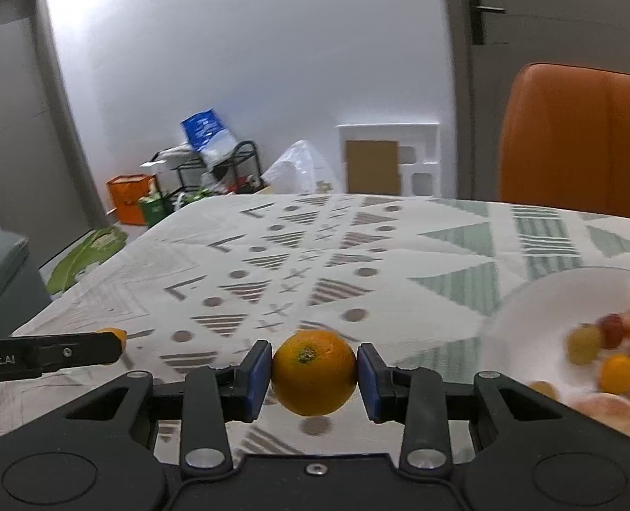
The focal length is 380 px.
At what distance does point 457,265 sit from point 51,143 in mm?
2801

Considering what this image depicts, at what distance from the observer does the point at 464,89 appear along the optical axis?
1.359 m

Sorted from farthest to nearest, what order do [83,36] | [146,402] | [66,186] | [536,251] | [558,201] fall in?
[66,186] → [83,36] → [558,201] → [536,251] → [146,402]

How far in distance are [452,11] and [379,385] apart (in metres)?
1.582

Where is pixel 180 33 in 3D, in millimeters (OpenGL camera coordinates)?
(-724, 1204, -1695)

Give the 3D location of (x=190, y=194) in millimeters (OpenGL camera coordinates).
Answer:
(-638, 313, -1854)

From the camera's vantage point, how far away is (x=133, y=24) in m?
1.753

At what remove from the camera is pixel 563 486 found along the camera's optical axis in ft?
0.136

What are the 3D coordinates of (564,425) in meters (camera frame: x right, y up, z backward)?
(0.049, -0.033, -0.057)

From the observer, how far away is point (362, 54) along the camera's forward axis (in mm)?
1451

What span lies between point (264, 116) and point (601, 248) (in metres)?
1.740

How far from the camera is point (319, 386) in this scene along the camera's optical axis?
11.7cm

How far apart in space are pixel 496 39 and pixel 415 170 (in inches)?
27.07

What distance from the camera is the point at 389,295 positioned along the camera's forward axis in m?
0.288

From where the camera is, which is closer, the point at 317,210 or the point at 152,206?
the point at 317,210

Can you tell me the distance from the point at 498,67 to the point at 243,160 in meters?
1.277

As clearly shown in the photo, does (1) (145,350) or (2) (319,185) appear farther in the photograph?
(2) (319,185)

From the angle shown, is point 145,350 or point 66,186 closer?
point 145,350

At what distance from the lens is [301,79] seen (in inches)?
63.77

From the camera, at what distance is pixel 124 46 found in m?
1.861

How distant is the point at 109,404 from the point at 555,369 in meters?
0.237

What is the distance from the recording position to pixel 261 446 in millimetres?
200

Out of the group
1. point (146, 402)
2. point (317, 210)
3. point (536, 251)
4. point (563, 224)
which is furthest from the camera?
point (317, 210)
